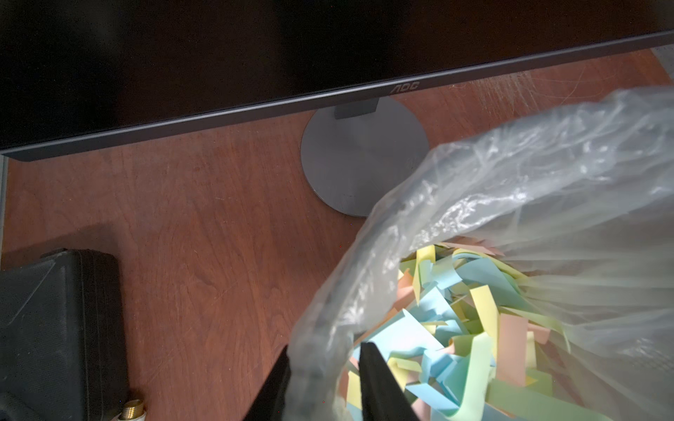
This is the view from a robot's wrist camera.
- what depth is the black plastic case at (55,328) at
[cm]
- Depth: 24.4cm.
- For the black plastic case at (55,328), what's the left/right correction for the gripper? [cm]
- Just about 28.9cm to the left.
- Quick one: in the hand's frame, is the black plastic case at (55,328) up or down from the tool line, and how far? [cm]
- It's 12.3cm down.
